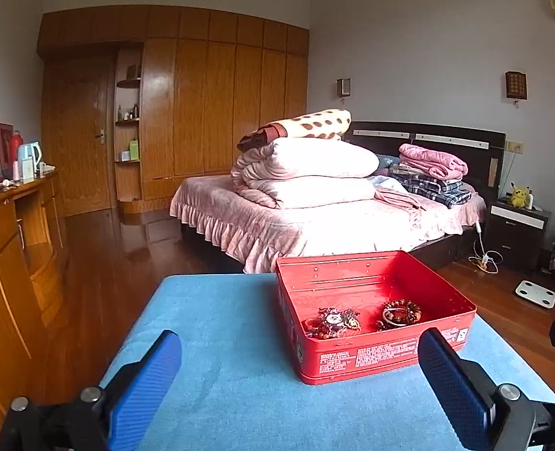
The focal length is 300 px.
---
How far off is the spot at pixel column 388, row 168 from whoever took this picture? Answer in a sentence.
I'd say 2.52m.
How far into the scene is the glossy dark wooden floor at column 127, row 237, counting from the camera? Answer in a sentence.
That's 2.49m.
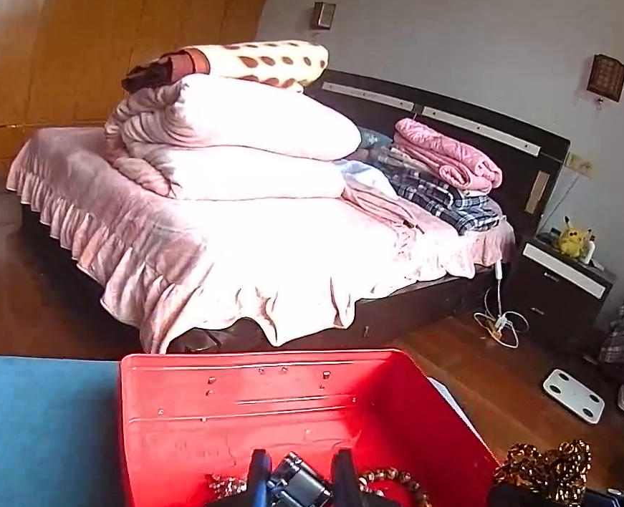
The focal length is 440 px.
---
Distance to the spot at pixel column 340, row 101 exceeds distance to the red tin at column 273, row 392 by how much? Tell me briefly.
Just about 2.71m.
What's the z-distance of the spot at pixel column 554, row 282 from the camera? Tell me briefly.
Depth: 1.89m.
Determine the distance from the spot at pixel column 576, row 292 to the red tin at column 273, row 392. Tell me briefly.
Approximately 1.94m.
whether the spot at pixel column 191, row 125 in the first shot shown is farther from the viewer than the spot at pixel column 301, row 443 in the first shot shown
yes
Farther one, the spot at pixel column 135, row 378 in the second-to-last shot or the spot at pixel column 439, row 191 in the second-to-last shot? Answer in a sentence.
The spot at pixel column 439, row 191 in the second-to-last shot is the more distant one.
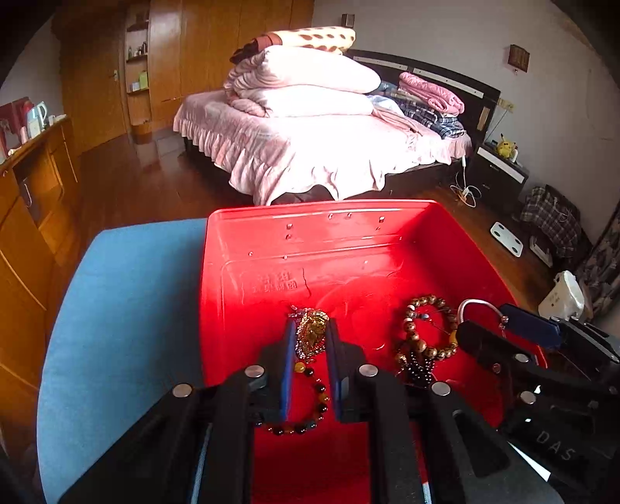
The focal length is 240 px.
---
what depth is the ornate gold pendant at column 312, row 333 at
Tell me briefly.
About 0.12m from the camera.
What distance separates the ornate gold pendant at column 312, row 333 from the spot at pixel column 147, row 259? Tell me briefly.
Roughly 0.22m.
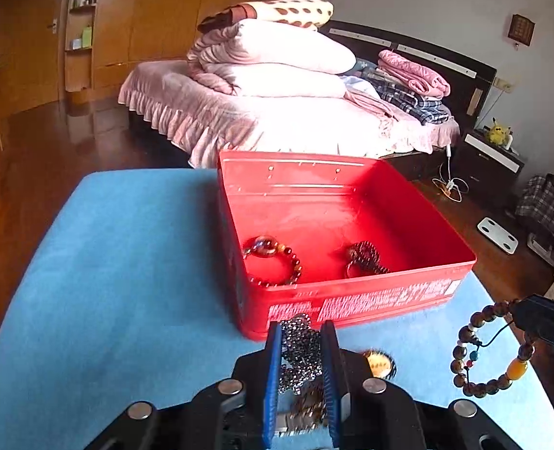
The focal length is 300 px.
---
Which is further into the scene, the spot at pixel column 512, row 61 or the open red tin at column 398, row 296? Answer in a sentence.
It's the spot at pixel column 512, row 61.
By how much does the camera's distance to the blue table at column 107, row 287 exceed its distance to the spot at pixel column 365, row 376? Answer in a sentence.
It's 0.17m deeper.
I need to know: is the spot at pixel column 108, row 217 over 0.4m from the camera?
no
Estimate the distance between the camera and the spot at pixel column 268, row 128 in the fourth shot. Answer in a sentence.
The camera is 0.93m from the spot at pixel column 268, row 128 in the fourth shot.
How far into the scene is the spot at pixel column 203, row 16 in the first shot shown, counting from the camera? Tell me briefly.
Close to 2.90m.
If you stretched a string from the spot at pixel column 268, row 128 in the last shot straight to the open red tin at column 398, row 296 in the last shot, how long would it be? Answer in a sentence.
I'd say 0.79m.
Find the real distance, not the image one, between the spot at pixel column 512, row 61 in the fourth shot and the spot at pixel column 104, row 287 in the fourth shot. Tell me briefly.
About 2.75m apart.
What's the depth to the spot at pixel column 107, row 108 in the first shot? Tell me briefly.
Maybe 3.09m.
